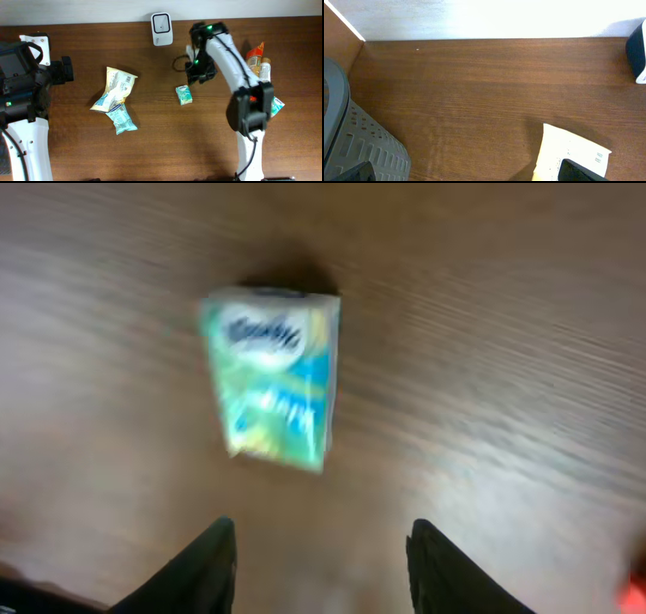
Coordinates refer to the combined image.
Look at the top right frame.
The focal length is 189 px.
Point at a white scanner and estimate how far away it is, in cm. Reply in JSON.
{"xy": [642, 52], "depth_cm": 40.5}
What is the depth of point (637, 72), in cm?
41.9
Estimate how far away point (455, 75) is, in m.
0.528
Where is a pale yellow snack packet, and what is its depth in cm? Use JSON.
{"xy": [575, 148], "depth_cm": 34.5}
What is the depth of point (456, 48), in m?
0.569
